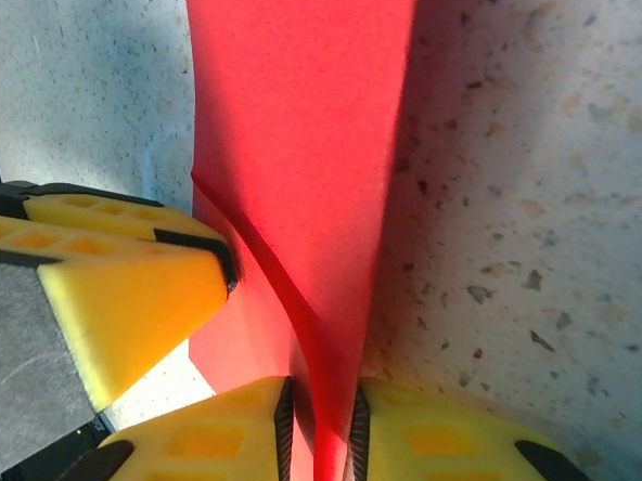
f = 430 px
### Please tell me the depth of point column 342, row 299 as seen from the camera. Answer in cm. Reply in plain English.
The distance between the lens and point column 342, row 299 is 9.4 centimetres.

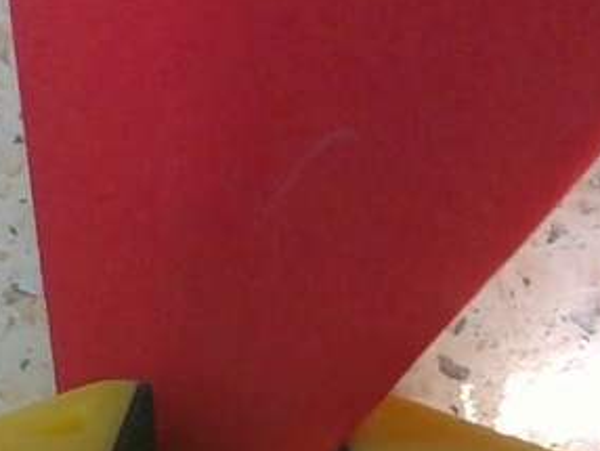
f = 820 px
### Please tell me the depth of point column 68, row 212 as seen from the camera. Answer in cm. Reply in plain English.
The distance between the lens and point column 68, row 212 is 9.6 centimetres.

